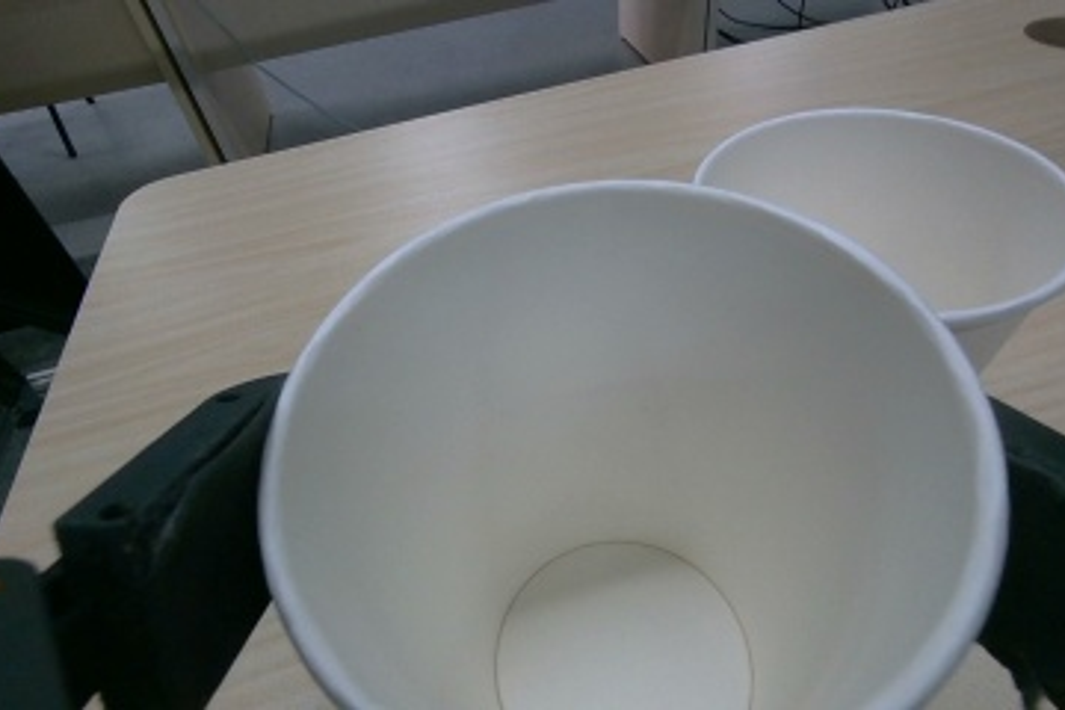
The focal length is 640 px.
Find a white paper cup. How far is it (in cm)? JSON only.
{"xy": [578, 377], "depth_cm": 11.6}
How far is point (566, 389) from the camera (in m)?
0.12
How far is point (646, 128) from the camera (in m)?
0.34
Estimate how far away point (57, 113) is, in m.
2.15
